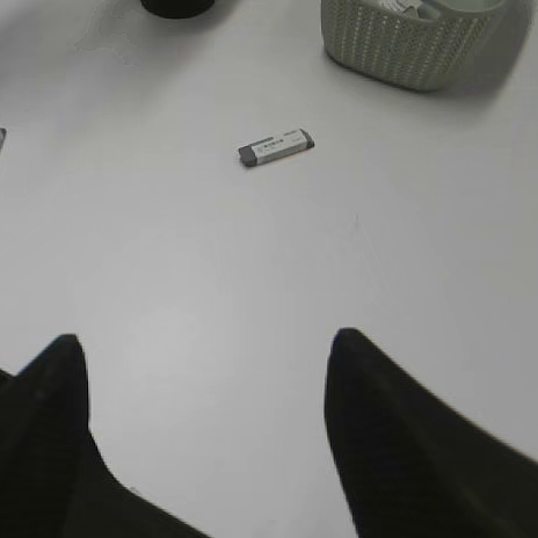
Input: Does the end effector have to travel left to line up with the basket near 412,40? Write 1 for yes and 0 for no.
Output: 0
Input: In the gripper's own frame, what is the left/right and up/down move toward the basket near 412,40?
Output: Right: 6.5 in; up: 1.7 in.
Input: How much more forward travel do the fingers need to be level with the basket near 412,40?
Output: About 14.8 in.
